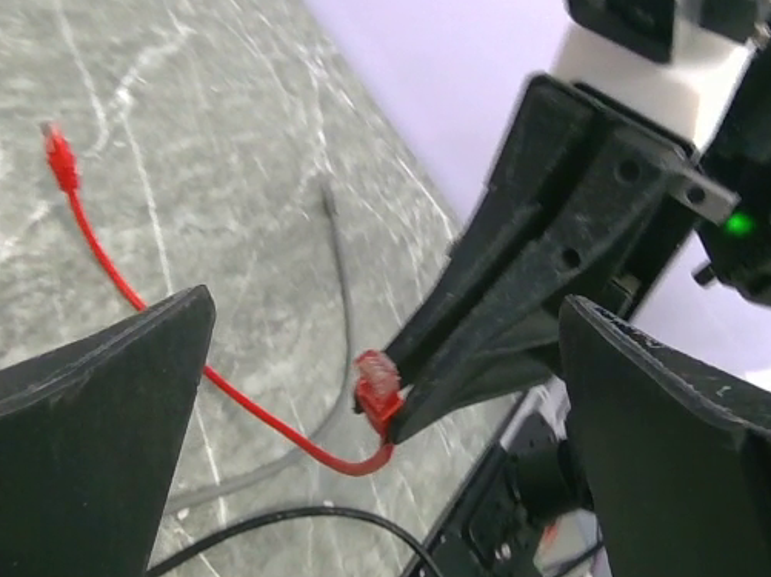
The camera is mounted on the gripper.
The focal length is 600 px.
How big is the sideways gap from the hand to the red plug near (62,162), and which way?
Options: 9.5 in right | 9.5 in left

9.5 in left

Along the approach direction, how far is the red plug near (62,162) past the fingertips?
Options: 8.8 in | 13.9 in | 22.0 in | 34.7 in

8.8 in

